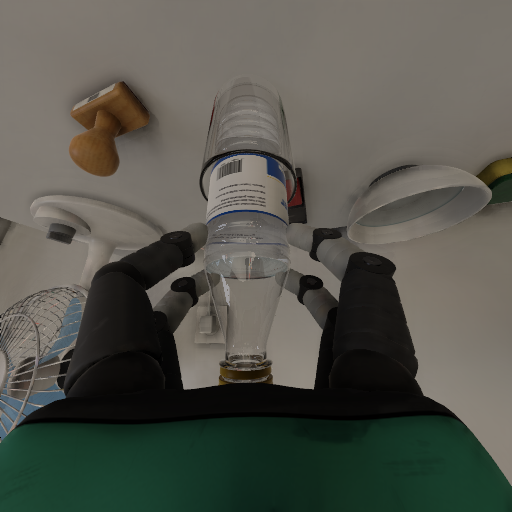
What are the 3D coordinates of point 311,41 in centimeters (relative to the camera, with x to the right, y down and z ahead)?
(4.1, -15.8, 13.3)

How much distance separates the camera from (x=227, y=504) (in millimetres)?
20

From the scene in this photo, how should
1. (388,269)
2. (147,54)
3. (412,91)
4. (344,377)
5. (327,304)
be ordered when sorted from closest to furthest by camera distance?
1. (344,377)
2. (388,269)
3. (327,304)
4. (147,54)
5. (412,91)

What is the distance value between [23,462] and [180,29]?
0.21m

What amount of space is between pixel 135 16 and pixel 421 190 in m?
0.28

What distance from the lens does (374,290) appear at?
0.06 m

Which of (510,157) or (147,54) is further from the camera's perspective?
(510,157)

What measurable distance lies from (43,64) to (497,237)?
63.6 centimetres

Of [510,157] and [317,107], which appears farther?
[510,157]

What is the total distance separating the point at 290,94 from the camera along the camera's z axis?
0.16 m

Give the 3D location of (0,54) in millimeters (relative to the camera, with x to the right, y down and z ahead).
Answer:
(-194, -153, 137)

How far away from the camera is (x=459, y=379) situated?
0.28 meters

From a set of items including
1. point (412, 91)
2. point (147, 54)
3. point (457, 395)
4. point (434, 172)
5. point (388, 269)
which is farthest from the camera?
point (457, 395)

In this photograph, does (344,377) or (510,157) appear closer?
(344,377)

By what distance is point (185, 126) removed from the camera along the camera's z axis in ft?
0.62

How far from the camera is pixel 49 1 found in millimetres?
115

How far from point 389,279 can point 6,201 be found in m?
0.53

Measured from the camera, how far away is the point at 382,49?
137 millimetres

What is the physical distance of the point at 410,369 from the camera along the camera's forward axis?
0.137 ft

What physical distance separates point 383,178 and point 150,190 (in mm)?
333

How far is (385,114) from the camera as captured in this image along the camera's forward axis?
181mm

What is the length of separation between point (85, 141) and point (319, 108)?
0.20 m

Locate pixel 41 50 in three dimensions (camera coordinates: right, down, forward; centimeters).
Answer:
(-16.1, -15.4, 13.5)
